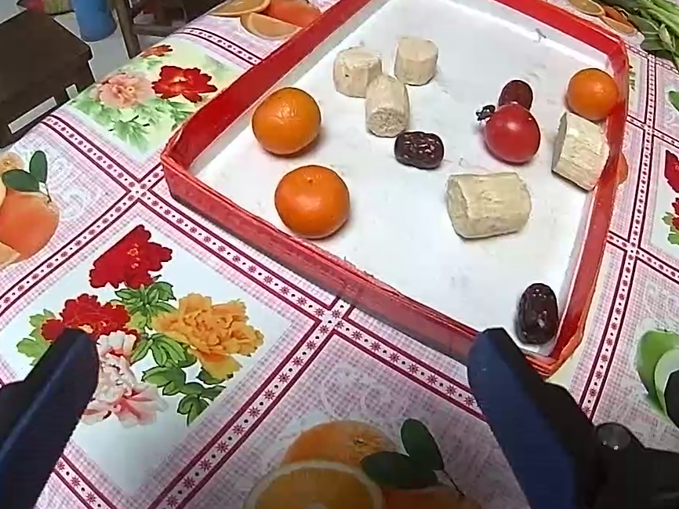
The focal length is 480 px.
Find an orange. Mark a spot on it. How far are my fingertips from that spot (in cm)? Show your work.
Where the fingertips would meet: pixel (280, 322), depth ≈ 13.1 cm
Orange: pixel (311, 196), depth ≈ 20.9 cm
Ahead = object depth - fingertip depth = 20.9 - 13.1 = 7.8 cm
Right of the fingertips ≈ 1.3 cm
Down from the fingertips ≈ -3.5 cm
Distance = √(ahead² + right² + down²) = √(7.8² + 1.3² + (-3.5)²) = 8.6 cm
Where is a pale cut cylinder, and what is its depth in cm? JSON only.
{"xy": [485, 203], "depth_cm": 20.2}
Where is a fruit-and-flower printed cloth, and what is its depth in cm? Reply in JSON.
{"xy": [219, 468], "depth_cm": 15.6}
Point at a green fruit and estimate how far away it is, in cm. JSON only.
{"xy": [655, 341], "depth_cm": 17.7}
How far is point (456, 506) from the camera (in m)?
0.143
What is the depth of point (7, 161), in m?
0.257
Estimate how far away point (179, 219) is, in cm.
23.7
